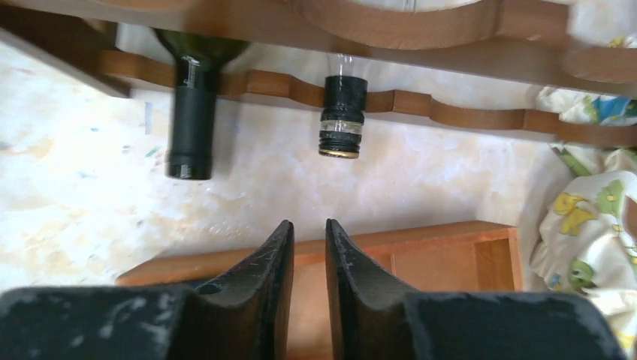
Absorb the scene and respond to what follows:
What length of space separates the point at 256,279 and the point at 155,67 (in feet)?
0.61

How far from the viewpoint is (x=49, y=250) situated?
0.768ft

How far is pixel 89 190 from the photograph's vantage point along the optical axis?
0.778 ft

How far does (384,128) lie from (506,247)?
0.403ft

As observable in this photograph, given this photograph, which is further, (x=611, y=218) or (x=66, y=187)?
(x=66, y=187)

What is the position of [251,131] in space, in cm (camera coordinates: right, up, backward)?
(-5.2, 3.9, -24.9)

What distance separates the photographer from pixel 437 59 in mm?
130

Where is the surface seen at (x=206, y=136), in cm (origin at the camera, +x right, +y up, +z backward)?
(-7.3, 2.9, -21.0)

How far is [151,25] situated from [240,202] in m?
0.14

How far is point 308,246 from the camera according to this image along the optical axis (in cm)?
23.3

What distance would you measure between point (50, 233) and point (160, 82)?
0.458 ft

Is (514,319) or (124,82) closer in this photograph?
(514,319)

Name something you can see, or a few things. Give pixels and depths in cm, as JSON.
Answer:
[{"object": "wine rack", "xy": [466, 118], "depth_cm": 24.3}, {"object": "wine bottle", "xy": [341, 120], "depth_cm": 21.0}]

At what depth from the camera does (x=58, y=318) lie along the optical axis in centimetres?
3.2

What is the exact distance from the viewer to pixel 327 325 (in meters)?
0.25

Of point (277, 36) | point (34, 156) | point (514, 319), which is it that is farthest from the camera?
point (34, 156)

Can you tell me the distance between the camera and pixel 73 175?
0.24 meters

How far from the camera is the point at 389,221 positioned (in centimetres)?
26.0
